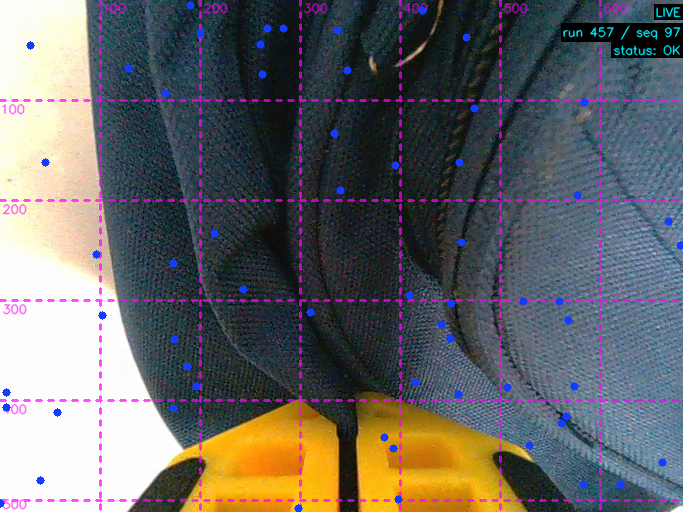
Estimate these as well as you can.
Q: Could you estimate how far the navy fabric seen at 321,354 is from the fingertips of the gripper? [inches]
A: 0.7 inches
